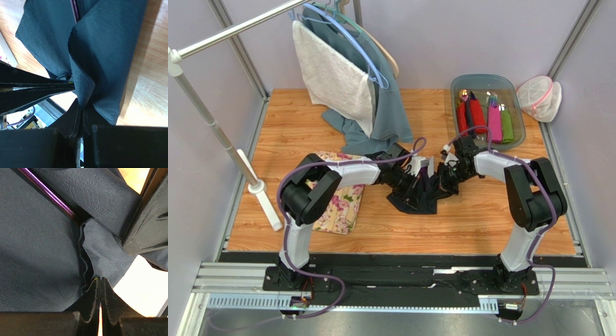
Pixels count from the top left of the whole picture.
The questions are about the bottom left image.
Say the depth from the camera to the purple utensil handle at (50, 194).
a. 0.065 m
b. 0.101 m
b. 0.101 m

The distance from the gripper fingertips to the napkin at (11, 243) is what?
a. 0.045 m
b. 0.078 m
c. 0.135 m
b. 0.078 m

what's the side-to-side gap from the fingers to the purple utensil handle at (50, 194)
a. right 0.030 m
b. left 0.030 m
b. left 0.030 m

